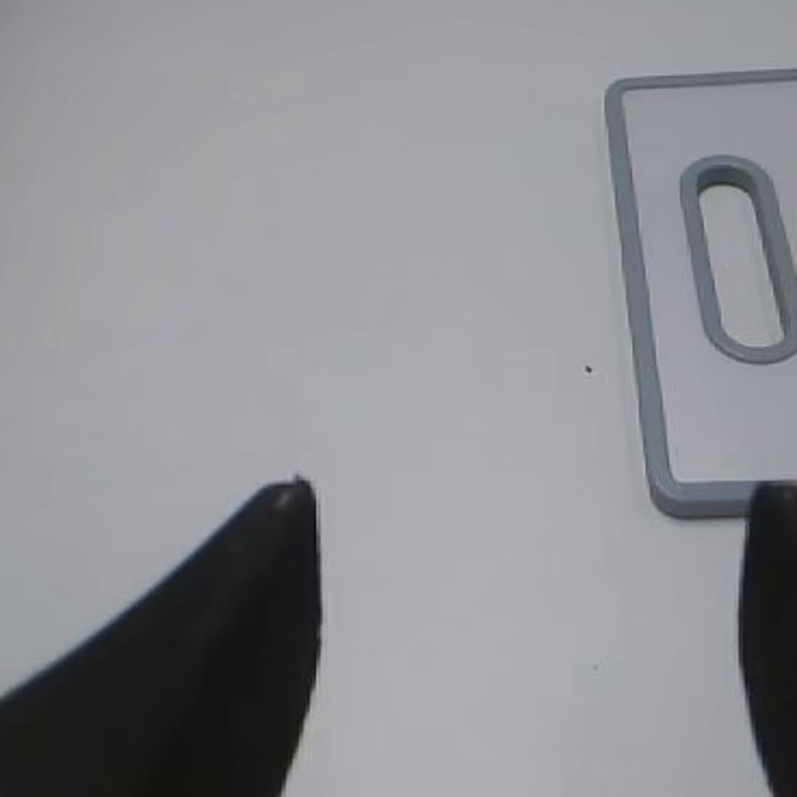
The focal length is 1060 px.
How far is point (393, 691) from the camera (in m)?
0.33
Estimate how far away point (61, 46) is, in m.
0.55
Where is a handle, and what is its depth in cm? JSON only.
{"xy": [713, 172], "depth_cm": 46.3}
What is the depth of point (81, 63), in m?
0.54
